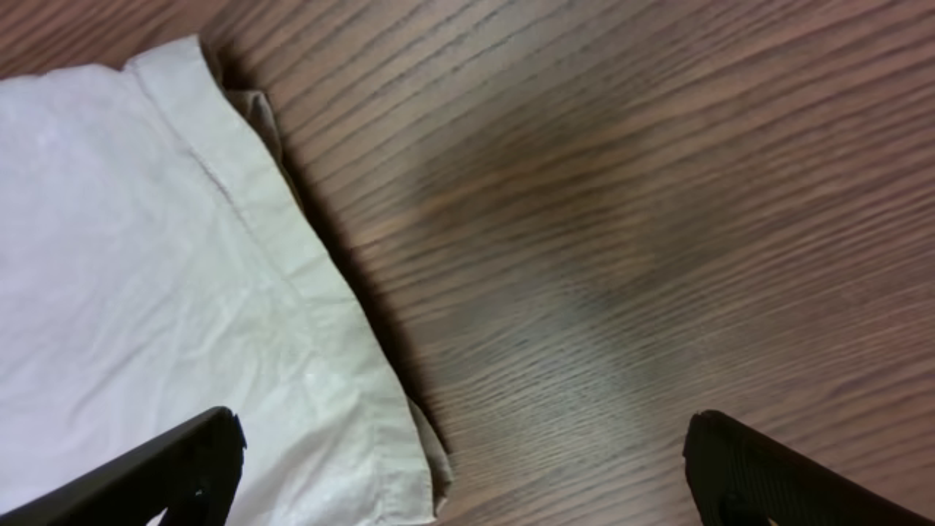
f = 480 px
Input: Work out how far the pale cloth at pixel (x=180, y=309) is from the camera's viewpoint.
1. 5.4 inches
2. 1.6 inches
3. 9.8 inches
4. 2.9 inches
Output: 3
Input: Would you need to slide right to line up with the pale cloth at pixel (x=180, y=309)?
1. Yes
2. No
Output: 2
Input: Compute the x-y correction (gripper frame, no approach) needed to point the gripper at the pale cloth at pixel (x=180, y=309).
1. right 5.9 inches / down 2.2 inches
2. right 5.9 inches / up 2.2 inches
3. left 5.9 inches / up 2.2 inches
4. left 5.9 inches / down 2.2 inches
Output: 4
